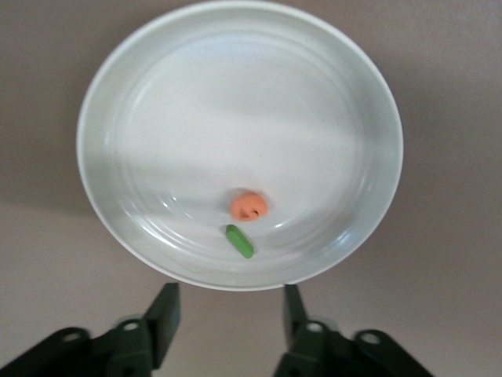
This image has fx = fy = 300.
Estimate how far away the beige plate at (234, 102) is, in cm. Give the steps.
Actual size ≈ 19.0 cm
Edges: (77, 145), (403, 145)
Size in pixels = 403 − 77 = 326 px
Distance from the camera = focal length × actual size ÷ size in pixels = 300 × 19.0 ÷ 326 = 17.5 cm
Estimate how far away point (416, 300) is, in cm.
28.7
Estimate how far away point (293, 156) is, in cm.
20.3
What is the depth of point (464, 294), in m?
0.28
